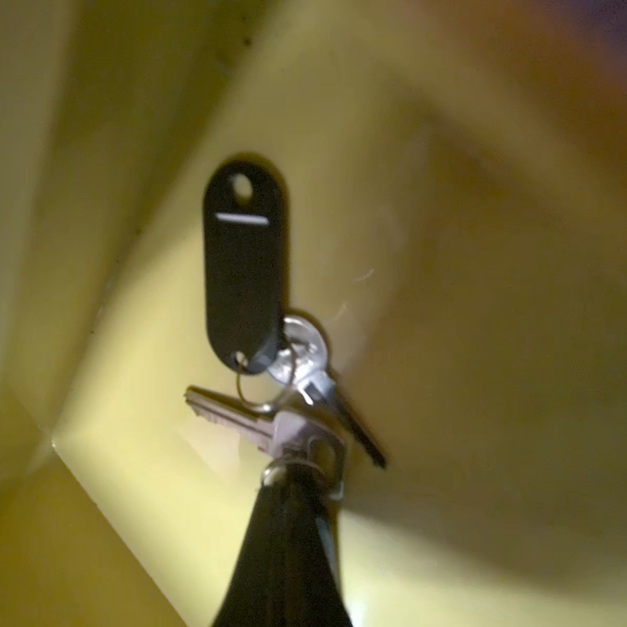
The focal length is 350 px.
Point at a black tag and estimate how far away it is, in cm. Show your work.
Location: (246, 199)
Endpoints: (244, 161), (244, 372)
Size in the image = 372 − 161 = 211 px
Real size ≈ 4.8 cm
Depth = focal length × real size ÷ size in the image = 350 × 4.8 ÷ 211 = 8.0 cm
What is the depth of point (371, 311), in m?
0.08
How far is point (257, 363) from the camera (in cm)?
9.0
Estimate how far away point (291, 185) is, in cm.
7.8
